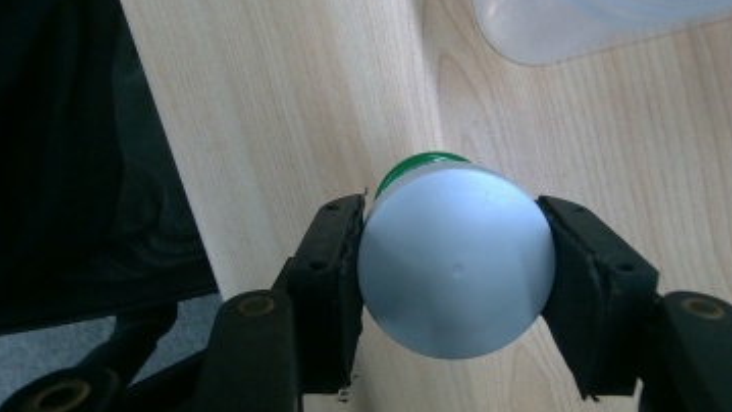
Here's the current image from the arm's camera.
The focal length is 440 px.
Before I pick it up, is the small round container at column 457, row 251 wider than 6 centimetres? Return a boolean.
False
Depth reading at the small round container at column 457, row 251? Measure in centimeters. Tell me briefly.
Roughly 8.3 centimetres.
